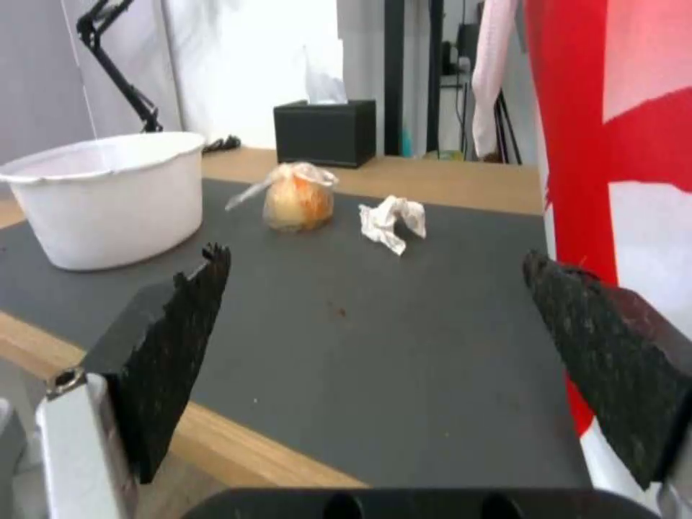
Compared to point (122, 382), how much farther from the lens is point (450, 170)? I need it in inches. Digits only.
24.9
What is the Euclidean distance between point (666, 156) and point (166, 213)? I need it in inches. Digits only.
17.9
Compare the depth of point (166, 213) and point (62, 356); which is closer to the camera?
point (62, 356)
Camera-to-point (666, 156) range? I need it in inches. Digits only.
5.2
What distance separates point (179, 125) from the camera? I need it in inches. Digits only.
42.5
